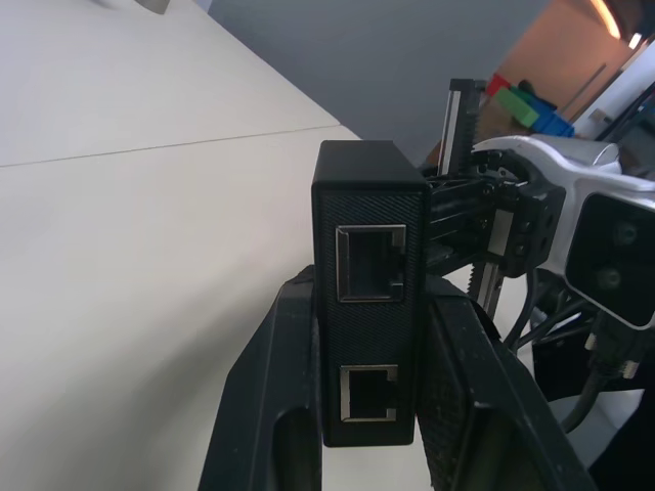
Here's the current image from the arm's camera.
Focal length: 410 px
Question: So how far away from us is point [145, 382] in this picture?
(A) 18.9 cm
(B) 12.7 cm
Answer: A

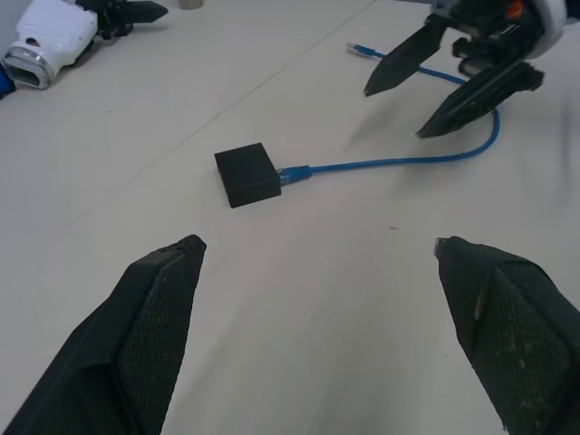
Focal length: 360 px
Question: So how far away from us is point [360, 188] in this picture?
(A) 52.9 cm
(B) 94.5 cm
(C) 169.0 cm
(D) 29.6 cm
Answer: D

